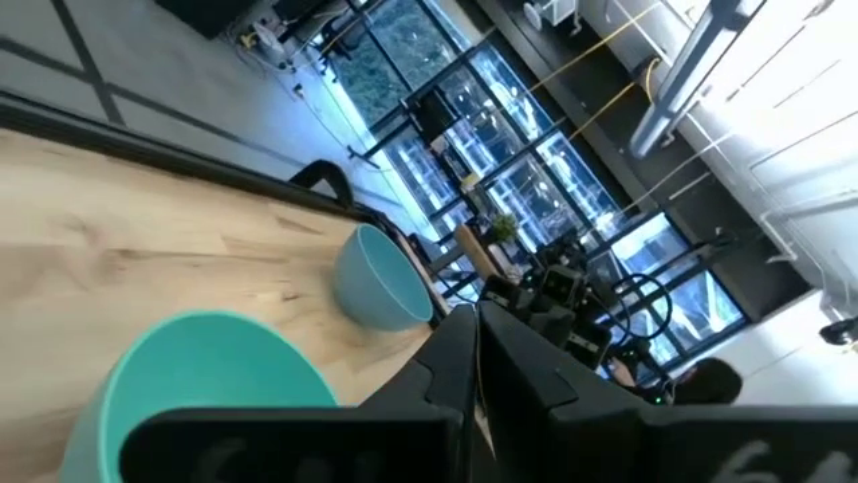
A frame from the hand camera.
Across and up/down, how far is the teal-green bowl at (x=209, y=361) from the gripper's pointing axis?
14.2 cm left, then 9.5 cm down
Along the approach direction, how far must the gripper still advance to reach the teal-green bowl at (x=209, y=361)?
11.8 cm
